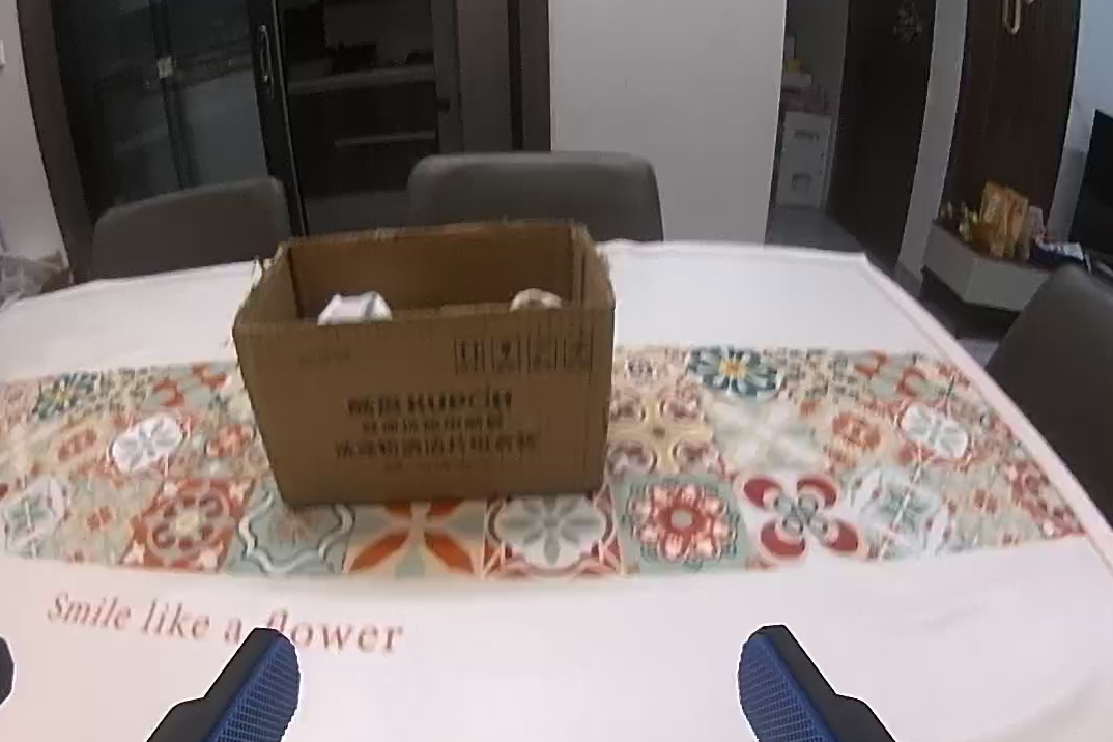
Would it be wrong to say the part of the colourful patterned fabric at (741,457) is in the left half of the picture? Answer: yes
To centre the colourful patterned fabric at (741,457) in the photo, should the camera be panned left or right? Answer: right
